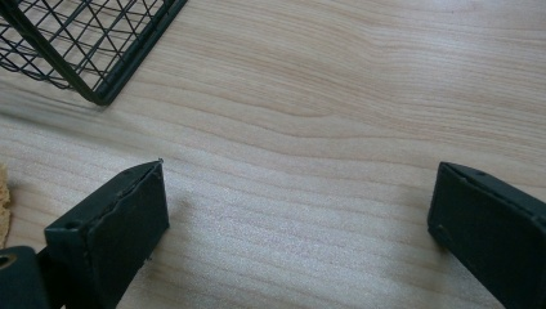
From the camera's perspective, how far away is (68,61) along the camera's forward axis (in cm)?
13.1

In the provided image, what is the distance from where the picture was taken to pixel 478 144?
4.35 inches

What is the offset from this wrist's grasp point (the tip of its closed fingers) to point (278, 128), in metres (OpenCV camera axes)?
(-0.006, -0.017, 0.002)

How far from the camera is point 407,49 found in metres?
0.134

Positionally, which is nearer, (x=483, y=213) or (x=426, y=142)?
(x=483, y=213)

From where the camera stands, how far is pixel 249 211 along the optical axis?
99mm

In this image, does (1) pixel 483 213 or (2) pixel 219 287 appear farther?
(2) pixel 219 287

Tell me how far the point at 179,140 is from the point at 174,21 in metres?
0.073

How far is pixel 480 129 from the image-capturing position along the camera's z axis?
0.114 meters

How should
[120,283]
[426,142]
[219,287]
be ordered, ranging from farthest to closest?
[426,142] > [219,287] > [120,283]

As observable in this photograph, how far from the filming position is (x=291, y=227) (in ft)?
0.316

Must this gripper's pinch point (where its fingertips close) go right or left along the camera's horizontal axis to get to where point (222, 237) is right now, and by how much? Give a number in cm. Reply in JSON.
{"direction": "left", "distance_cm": 2.6}

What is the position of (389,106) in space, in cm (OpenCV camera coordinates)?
(5.0, -2.0, 11.9)

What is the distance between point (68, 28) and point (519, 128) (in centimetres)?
21.3

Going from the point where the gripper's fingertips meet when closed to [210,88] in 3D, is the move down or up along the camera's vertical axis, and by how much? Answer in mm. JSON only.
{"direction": "up", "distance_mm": 36}

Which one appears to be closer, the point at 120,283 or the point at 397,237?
the point at 120,283

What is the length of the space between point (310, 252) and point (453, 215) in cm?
4.3

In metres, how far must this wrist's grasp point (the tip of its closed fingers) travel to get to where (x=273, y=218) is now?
0.023

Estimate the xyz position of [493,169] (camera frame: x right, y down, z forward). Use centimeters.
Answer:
(8.4, 0.6, 10.6)

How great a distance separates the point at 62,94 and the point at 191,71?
0.057 meters

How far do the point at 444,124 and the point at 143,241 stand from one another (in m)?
0.118

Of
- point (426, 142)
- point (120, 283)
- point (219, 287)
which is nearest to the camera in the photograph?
point (120, 283)

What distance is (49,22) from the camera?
14.2 cm

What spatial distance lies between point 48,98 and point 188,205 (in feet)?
0.277

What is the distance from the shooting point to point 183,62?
131 millimetres

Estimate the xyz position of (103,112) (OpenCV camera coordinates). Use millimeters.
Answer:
(-72, -18, 119)

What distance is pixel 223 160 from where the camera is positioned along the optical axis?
0.108 metres
